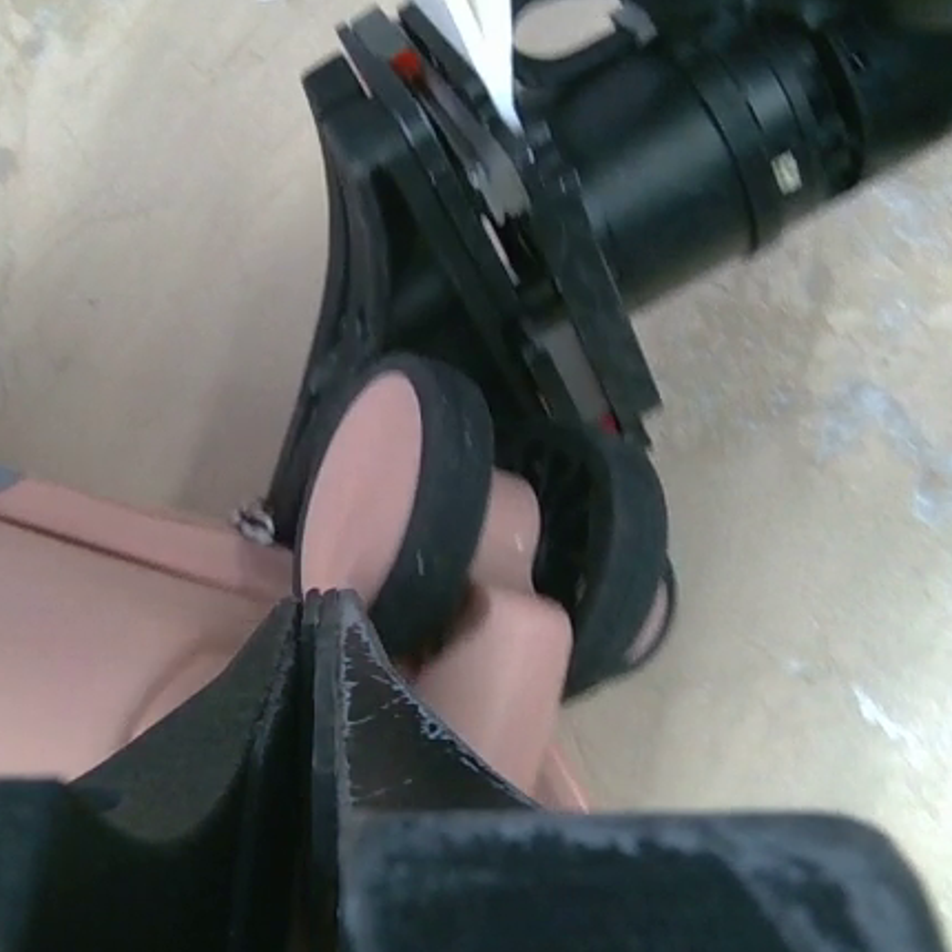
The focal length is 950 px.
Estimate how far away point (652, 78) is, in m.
0.18
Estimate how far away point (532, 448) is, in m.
0.19
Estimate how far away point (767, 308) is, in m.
0.33
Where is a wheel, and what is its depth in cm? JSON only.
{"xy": [603, 570], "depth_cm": 16.9}
